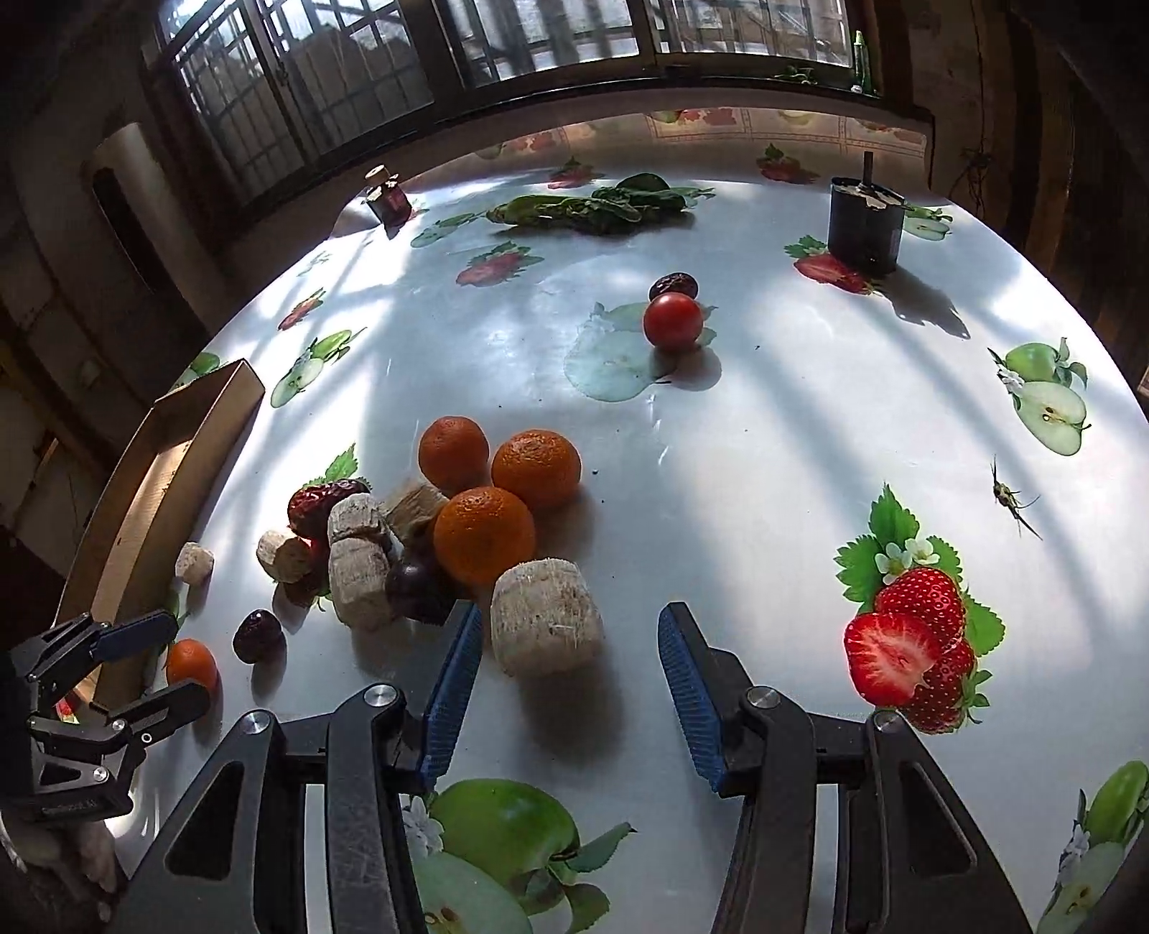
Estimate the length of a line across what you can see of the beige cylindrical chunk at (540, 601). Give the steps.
Physical size: about 3.3 cm
Edge pixels: (532, 560), (555, 671)
Size in the image = sqrt((555 - 532)^2 + (671 - 560)^2) = 113 px
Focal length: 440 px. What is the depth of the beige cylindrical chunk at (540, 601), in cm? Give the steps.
Depth = focal length * physical size / size in the image = 440 * 3.3 / 113 = 12.8 cm
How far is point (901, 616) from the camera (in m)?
0.12
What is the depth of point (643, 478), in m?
0.17
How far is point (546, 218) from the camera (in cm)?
35.2
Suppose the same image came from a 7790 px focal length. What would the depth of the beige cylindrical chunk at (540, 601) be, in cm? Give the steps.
Depth = focal length * physical size / size in the image = 7790 * 3.3 / 113 = 227.5 cm
